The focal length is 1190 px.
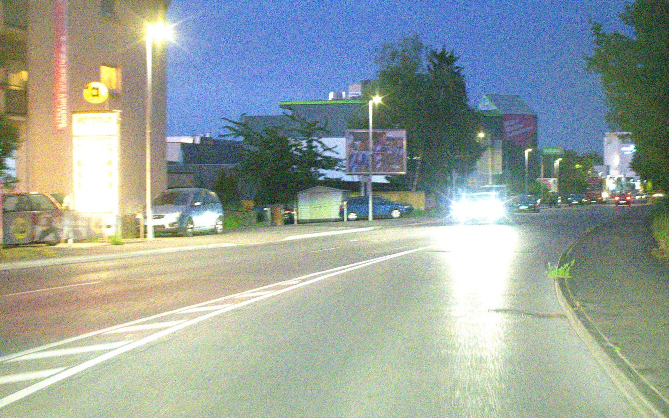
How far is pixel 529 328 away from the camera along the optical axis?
1299 centimetres

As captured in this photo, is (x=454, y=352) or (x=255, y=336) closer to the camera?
(x=454, y=352)

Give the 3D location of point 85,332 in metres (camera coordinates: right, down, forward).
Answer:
(-2.50, 1.29, 12.08)

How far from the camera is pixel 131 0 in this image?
47.2 metres

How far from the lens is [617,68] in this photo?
34.9m

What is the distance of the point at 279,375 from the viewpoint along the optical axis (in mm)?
9530

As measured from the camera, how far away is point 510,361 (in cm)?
1040

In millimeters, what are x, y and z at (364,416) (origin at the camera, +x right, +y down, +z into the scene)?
(214, 1390, 7882)

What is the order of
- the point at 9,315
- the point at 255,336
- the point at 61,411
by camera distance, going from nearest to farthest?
the point at 61,411 < the point at 255,336 < the point at 9,315

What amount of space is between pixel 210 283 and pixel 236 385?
31.8ft

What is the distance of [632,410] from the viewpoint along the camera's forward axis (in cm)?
819

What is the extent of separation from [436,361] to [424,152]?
2684 inches

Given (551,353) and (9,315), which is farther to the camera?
(9,315)

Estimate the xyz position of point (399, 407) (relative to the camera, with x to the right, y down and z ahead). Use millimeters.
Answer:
(461, 1380, 8203)

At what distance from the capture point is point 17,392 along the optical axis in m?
8.57

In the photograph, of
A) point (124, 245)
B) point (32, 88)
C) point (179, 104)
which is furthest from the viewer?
point (179, 104)

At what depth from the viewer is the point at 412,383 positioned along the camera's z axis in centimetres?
914

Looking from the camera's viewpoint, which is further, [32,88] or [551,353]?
[32,88]

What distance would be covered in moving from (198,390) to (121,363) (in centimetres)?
159

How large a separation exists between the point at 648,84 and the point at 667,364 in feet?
89.6

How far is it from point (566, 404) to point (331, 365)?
224 cm

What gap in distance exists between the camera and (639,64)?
34738 mm

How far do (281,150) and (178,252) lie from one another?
4438 cm
